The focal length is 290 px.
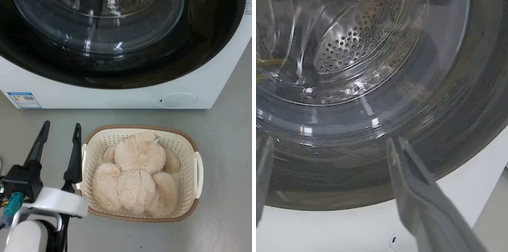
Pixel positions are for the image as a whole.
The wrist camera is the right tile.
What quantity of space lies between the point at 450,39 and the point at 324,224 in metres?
0.352

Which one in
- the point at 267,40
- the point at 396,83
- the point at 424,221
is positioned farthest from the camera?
the point at 396,83

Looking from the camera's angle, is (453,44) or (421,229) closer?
(421,229)

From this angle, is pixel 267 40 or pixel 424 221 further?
pixel 267 40

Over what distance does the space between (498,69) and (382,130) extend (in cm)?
16.1

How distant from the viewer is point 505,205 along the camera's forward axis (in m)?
0.831

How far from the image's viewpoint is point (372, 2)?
14.17 inches

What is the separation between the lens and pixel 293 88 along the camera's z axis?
38.3cm

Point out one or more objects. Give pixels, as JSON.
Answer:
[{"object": "bulging glass bowl", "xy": [325, 24]}]

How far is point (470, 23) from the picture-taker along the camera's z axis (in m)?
0.359

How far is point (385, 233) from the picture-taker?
54.6cm

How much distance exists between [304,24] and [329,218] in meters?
0.315

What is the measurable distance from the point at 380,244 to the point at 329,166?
9.86 inches

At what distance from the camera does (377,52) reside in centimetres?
39.7

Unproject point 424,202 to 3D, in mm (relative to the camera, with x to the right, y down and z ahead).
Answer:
(10, 18, 71)

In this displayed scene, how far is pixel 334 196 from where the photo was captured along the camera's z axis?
1.333ft

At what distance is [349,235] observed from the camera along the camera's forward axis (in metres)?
0.524

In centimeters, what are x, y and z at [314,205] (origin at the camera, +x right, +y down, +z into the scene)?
(-9.7, 11.4, 40.5)
